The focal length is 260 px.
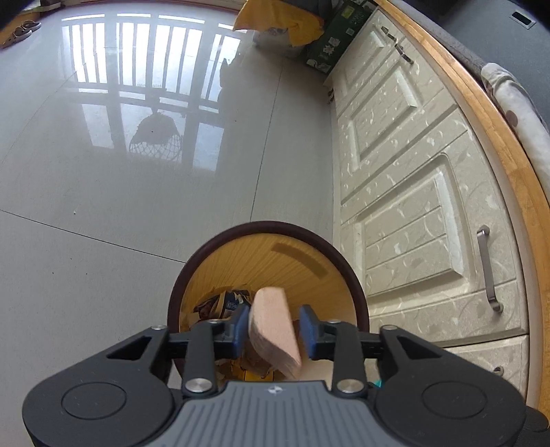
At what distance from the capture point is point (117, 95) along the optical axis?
1.980 ft

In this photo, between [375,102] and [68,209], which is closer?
[68,209]

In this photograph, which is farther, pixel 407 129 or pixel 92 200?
pixel 92 200

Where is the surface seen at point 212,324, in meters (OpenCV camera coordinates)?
(-0.025, 0.031, 0.101)

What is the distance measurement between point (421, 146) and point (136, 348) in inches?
19.27

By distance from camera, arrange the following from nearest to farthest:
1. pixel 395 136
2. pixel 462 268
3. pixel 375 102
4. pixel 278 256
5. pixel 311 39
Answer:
pixel 462 268, pixel 278 256, pixel 395 136, pixel 375 102, pixel 311 39

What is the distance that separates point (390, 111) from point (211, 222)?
19.62 inches

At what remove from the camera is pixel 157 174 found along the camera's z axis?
574 millimetres

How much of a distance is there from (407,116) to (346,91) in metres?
0.421

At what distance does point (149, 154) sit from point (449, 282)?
0.703 meters

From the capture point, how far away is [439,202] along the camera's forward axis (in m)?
0.329

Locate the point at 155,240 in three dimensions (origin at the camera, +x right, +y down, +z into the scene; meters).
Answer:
(-0.262, -0.023, 0.524)

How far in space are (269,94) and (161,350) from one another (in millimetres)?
962

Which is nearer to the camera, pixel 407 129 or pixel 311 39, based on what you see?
pixel 407 129

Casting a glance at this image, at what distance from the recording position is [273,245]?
0.365 metres

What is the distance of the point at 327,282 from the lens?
14.84 inches

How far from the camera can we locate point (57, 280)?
16.09 inches

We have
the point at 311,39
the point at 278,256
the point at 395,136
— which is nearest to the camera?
the point at 278,256

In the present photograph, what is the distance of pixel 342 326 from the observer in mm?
102

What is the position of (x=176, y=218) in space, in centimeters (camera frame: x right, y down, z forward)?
(-22.5, -7.5, 55.9)

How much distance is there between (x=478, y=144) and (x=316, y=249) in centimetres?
29.5

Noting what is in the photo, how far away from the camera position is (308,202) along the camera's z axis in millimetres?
704

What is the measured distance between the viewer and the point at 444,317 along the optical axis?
0.911 feet
